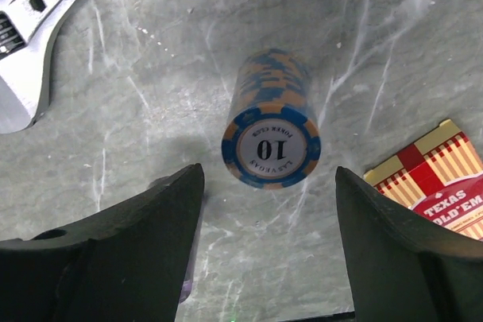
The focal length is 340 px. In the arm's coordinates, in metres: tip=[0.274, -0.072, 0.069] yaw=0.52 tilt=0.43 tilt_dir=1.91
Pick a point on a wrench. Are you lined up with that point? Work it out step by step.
Wrench: at (3, 23)
Going straight down, the gripper lands at: (267, 173)
Offset right in the image ≈ -0.124 m
Offset up in the image ≈ 0.056 m
Image right, in the arm's axes = (cos(yaw), sin(yaw)) = (cos(0.52), sin(0.52)) = (0.868, 0.497)
Image up, in the arm's axes = (-sin(yaw), cos(yaw)) = (-0.497, 0.868)
Move = offset right × image right + offset up × image up = -0.124 × (0.868, 0.497) + 0.056 × (-0.497, 0.868) = (-0.135, -0.013) m
Goal = tip + move = (0.274, -0.072) + (-0.135, -0.013) = (0.139, -0.085) m
Length of the move = √((-0.135)² + (-0.013)²) = 0.136 m
Lined up (within 0.02 m)? 0.136 ≥ 0.02, so no
